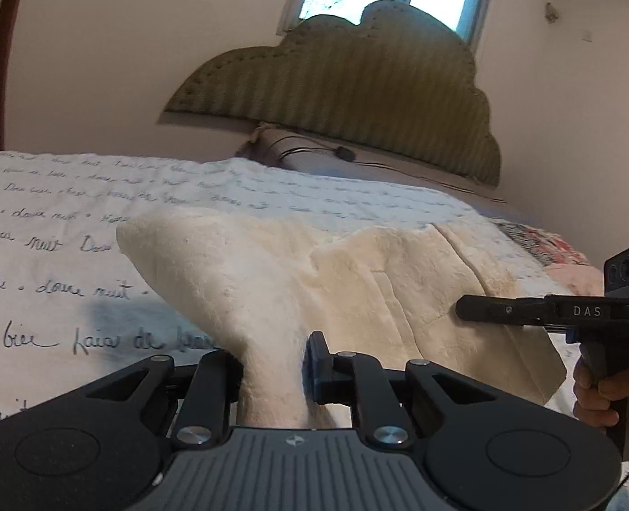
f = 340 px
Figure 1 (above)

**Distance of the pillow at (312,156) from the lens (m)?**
1.07 m

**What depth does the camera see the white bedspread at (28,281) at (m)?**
0.21 m

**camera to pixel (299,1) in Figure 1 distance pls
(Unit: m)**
1.12 m

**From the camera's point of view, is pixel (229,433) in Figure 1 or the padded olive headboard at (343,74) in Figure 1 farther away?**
the padded olive headboard at (343,74) in Figure 1

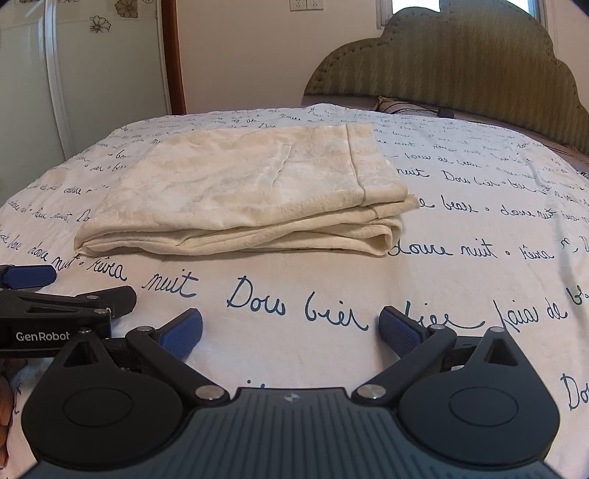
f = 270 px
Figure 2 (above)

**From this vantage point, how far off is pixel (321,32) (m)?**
1.10 m

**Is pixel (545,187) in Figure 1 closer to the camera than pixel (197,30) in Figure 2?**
no

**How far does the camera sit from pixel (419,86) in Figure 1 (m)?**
1.49 m

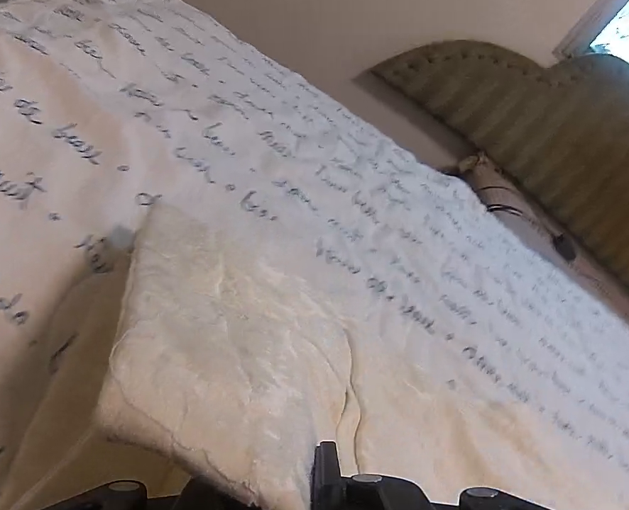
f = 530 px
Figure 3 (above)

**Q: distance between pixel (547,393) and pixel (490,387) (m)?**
0.11 m

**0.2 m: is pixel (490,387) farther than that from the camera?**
yes

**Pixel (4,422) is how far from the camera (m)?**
0.16 m

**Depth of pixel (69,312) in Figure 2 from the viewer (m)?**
0.09 m

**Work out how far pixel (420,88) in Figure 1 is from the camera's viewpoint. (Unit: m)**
1.50 m

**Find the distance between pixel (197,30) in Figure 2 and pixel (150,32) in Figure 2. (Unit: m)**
0.28 m

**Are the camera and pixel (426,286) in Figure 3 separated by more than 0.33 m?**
yes

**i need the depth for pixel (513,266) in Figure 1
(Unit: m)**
0.63 m

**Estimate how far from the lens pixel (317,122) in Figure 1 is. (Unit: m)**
1.41 m

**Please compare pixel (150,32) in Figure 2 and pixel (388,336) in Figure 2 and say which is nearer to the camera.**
pixel (388,336) in Figure 2

